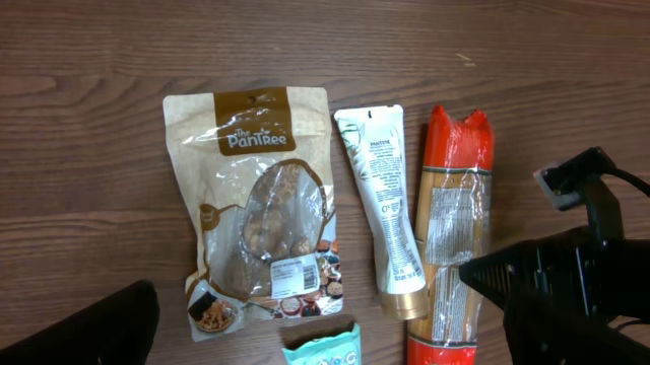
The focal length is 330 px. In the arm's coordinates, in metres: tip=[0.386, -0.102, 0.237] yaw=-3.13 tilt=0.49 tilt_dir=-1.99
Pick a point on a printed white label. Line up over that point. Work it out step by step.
Printed white label: pixel (295, 272)
Where the gripper would land: (274, 215)
Offset right in the picture ≈ 0.019 m
Offset up in the picture ≈ -0.056 m
Picture right, in the arm's axes = (cos(yaw), sin(yaw)) = (cos(-3.13), sin(-3.13)) = (-1.000, -0.012)
Picture up, in the arm's axes = (-sin(yaw), cos(yaw)) = (0.012, -1.000)
Move = offset right · picture right + offset up · picture up = 0.019 · (-1.000, -0.012) + (-0.056) · (0.012, -1.000) = (-0.020, 0.056) m
New position = tip + move = (0.386, -0.102) + (-0.020, 0.056) = (0.366, -0.046) m
Length of the move = √((-0.020)² + 0.056²) = 0.059 m
Already lined up (within 0.02 m)? 0.059 ≥ 0.02, so no
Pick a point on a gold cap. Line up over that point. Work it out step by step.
Gold cap: pixel (404, 307)
Where the gripper would land: (274, 215)
Offset right in the picture ≈ 0.120 m
Offset up in the picture ≈ -0.087 m
Picture right, in the arm's axes = (cos(yaw), sin(yaw)) = (cos(-3.13), sin(-3.13)) = (-1.000, -0.012)
Picture up, in the arm's axes = (-sin(yaw), cos(yaw)) = (0.012, -1.000)
Move = offset right · picture right + offset up · picture up = 0.120 · (-1.000, -0.012) + (-0.087) · (0.012, -1.000) = (-0.121, 0.086) m
New position = tip + move = (0.386, -0.102) + (-0.121, 0.086) = (0.265, -0.016) m
Length of the move = √((-0.121)² + 0.086²) = 0.148 m
Already lined up (within 0.02 m)? 0.148 ≥ 0.02, so no
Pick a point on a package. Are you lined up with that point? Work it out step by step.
Package: pixel (249, 136)
Where the gripper would land: (274, 215)
Offset right in the picture ≈ -0.024 m
Offset up in the picture ≈ 0.072 m
Picture right, in the arm's axes = (cos(yaw), sin(yaw)) = (cos(-3.13), sin(-3.13)) = (-1.000, -0.012)
Picture up, in the arm's axes = (-sin(yaw), cos(yaw)) = (0.012, -1.000)
Move = offset right · picture right + offset up · picture up = -0.024 · (-1.000, -0.012) + 0.072 · (0.012, -1.000) = (0.025, -0.072) m
New position = tip + move = (0.386, -0.102) + (0.025, -0.072) = (0.411, -0.174) m
Length of the move = √(0.025² + (-0.072)²) = 0.076 m
Lined up (within 0.02 m)? 0.076 ≥ 0.02, so no
